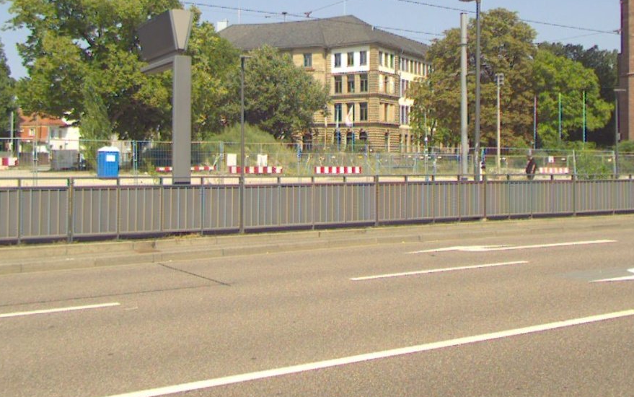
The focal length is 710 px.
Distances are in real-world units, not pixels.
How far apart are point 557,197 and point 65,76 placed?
5031 cm

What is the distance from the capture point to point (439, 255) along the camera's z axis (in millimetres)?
10305

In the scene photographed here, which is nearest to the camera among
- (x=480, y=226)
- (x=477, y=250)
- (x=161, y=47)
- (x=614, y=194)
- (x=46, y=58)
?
(x=477, y=250)

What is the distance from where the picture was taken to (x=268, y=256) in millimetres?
10317

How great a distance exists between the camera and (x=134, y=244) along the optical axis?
10708 millimetres

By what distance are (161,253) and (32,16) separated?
5484 cm

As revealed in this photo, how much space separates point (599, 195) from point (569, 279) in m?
9.89

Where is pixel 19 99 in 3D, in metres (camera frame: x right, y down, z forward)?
(-26.78, -8.46, 62.30)

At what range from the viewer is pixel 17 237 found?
1002cm

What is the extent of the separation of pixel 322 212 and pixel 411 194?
6.93ft

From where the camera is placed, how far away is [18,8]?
5717 cm

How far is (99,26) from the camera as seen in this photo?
64.6m

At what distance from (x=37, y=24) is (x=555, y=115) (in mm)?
54772

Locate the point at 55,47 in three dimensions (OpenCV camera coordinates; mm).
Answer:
(-23147, -12842, 61100)

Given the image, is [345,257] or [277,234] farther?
[277,234]

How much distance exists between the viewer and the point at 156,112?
65736mm

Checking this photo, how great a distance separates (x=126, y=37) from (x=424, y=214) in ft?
176

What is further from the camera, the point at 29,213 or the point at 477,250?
the point at 477,250

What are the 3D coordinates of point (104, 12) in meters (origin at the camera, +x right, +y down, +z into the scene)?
(-18.76, -15.68, 60.82)

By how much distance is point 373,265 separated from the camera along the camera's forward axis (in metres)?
9.42

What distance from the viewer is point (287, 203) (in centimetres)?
1253

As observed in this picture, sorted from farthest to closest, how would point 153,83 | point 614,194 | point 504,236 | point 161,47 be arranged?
point 153,83 → point 614,194 → point 504,236 → point 161,47

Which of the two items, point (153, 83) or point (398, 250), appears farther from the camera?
point (153, 83)
